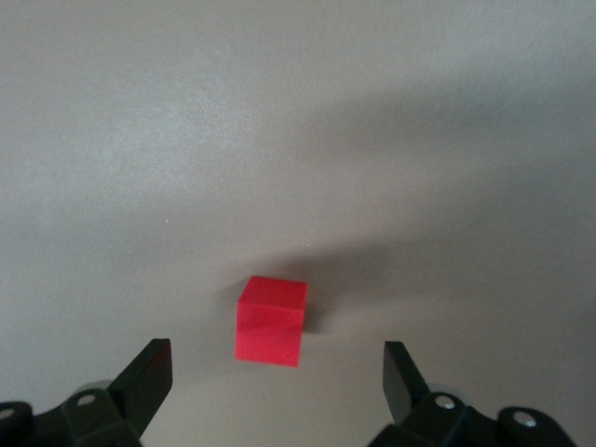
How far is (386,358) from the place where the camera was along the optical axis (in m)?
0.145

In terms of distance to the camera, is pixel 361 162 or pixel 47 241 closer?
pixel 361 162

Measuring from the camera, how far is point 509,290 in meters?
0.215

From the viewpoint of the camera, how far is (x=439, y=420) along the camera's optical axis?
0.097 meters

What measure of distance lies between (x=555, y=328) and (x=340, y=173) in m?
0.163

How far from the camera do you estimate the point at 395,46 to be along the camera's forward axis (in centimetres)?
18.5

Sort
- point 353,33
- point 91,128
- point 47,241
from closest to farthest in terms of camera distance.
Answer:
point 353,33 < point 91,128 < point 47,241

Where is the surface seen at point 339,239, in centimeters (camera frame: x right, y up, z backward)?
(2.3, -0.7, -21.5)

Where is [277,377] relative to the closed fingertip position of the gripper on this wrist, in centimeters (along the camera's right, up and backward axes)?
(-0.5, -3.9, -7.9)

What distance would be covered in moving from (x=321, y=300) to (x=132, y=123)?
0.153m

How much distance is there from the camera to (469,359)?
229 mm

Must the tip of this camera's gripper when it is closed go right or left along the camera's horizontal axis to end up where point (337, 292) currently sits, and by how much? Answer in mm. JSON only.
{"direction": "right", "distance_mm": 33}

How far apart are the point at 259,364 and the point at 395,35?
213 millimetres

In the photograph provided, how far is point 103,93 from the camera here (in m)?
0.202

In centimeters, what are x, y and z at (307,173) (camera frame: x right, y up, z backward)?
(0.4, 3.1, -20.6)

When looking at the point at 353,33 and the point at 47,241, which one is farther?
the point at 47,241

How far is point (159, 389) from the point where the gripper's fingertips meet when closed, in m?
0.051

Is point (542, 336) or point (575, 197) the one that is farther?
point (542, 336)

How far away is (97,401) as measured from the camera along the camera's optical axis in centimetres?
10.3

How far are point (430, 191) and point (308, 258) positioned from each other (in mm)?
81

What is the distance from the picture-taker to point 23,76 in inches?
7.96

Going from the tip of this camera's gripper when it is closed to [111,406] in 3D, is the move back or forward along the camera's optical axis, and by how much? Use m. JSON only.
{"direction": "back", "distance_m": 0.063}

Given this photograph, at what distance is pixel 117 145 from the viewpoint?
0.686ft

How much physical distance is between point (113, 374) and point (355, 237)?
0.195m

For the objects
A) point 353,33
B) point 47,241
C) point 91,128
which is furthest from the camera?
point 47,241

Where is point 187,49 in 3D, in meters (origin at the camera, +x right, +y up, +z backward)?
(-0.061, 0.095, -0.193)

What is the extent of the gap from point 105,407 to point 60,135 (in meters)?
0.174
